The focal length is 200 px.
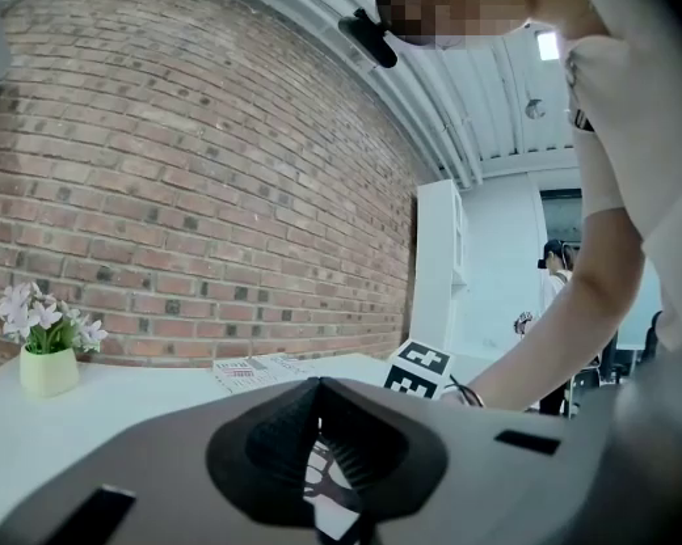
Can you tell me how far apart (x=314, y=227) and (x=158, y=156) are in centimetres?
57.8

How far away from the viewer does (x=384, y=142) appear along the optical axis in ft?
4.015

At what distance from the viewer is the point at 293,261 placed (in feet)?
2.290

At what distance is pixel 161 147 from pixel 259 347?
0.686 meters

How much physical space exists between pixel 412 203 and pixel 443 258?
1.719 ft

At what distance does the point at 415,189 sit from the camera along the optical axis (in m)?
1.541

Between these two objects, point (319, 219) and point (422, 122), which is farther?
point (422, 122)

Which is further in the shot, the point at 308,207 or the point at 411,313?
the point at 411,313

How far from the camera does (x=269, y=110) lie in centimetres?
60.6

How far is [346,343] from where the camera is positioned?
0.916 metres

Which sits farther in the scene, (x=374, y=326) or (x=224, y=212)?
(x=374, y=326)

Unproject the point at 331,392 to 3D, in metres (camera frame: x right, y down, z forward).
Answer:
(-0.004, 0.063, 0.094)

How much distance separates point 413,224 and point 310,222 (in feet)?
3.326

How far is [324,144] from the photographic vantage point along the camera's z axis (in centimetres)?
81.3

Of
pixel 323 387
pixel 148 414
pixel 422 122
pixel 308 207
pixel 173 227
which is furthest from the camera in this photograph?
pixel 422 122

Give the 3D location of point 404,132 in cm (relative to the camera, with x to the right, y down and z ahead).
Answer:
(57.6, -120.1, 150.5)

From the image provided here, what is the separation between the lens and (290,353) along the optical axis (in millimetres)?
685

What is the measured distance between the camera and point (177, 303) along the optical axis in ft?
1.366

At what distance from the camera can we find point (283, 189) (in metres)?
0.665

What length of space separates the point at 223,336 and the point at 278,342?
7.86 inches

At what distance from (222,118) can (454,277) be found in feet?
5.184

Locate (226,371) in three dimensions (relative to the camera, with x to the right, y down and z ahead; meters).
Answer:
(-0.272, 0.242, 0.397)

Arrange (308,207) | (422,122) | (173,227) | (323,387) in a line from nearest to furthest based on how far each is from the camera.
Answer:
1. (323,387)
2. (173,227)
3. (308,207)
4. (422,122)
